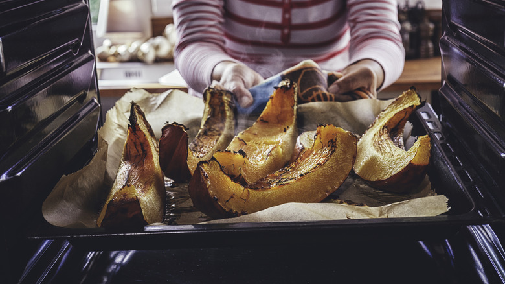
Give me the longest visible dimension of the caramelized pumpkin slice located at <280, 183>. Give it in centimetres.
It measures roughly 15.7 cm.
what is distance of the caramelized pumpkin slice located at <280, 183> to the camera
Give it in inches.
Depth: 25.2 in.
